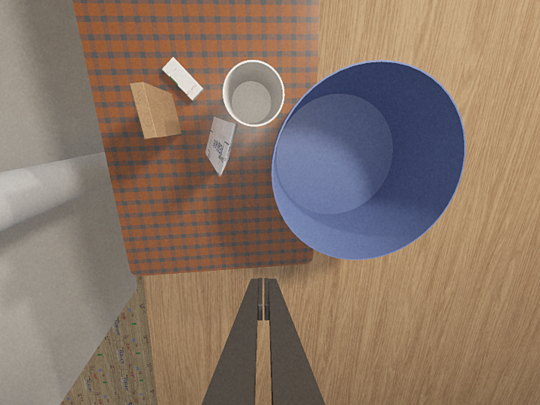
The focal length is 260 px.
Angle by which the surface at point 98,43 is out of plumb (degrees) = 90
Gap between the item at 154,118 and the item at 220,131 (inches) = 1.5
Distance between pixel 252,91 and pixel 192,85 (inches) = 3.2
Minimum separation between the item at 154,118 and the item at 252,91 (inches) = 3.0
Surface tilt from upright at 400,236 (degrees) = 5
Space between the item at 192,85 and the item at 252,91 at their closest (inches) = 1.5
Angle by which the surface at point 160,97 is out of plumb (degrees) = 0
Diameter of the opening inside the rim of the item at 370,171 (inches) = 8.7
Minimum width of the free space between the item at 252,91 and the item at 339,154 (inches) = 0.4
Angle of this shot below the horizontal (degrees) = 72
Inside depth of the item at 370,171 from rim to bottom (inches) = 4.7
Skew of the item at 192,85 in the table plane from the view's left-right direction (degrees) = 47
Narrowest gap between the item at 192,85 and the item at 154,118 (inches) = 0.6
